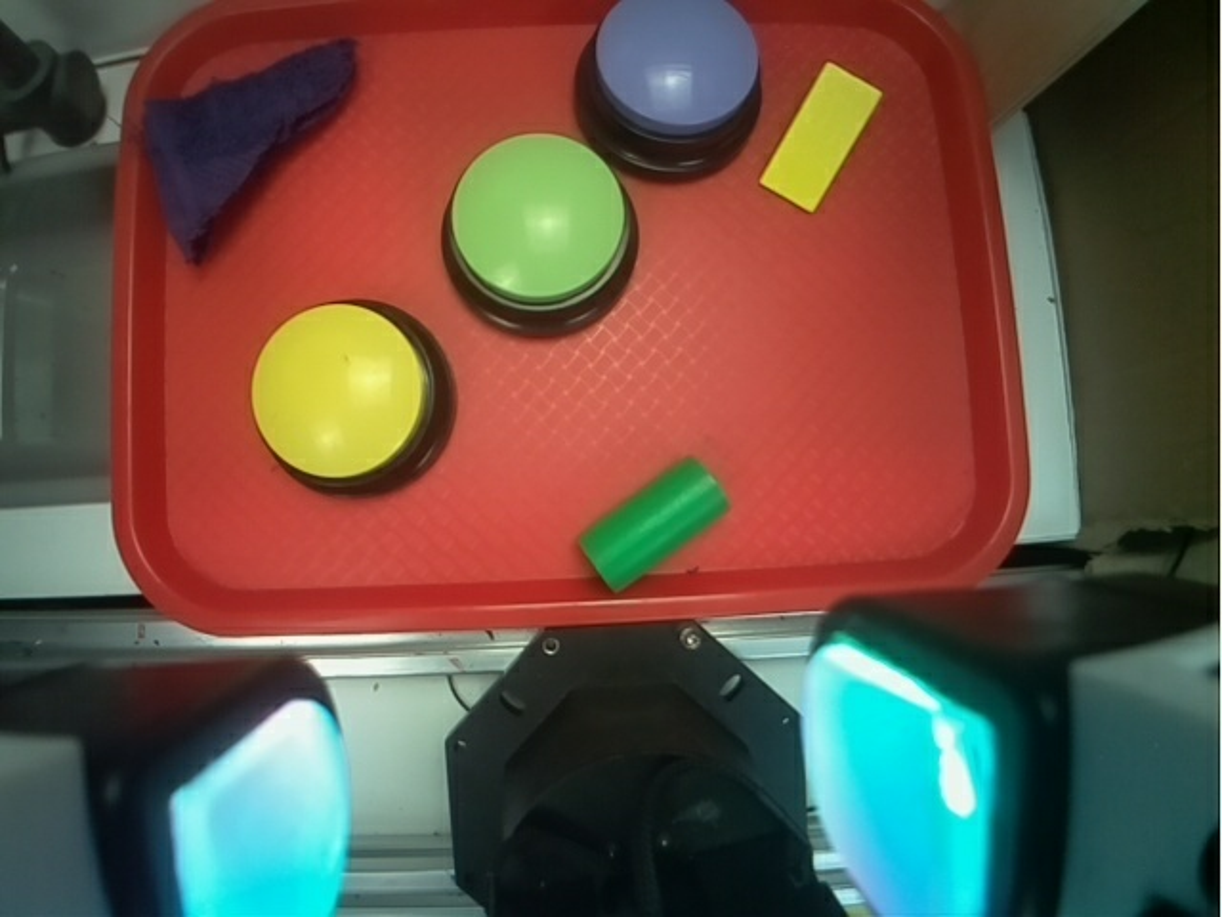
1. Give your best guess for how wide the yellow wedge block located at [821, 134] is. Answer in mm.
~29 mm
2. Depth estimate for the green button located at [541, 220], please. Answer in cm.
~25.1 cm
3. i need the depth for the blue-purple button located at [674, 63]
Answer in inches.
~10.1 in
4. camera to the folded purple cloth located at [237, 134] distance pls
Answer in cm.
~26.7 cm
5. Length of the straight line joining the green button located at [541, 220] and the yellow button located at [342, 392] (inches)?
~4.1 in
